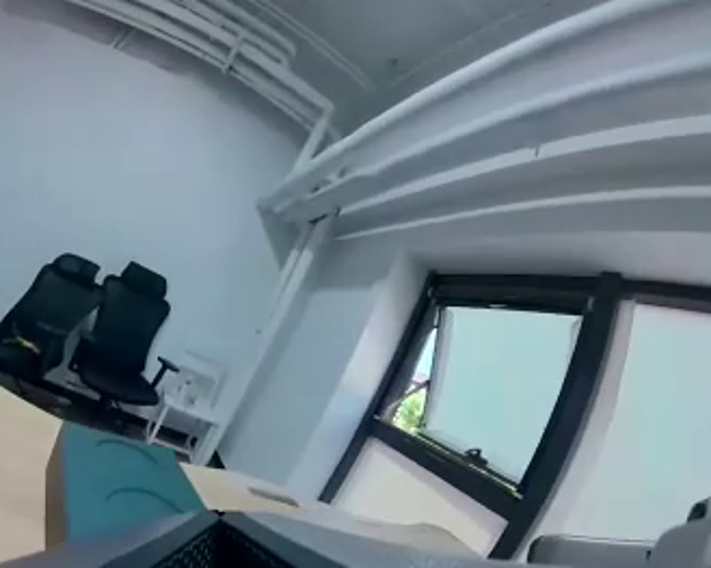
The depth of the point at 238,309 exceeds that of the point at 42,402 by 3.8 feet.
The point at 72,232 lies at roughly 5.6 feet from the camera.
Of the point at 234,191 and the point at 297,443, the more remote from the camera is the point at 234,191.
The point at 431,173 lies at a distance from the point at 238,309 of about 5.6 feet.
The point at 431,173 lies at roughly 5.1 feet from the camera.
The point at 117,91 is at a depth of 6.3 feet.
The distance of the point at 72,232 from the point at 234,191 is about 4.2 feet.
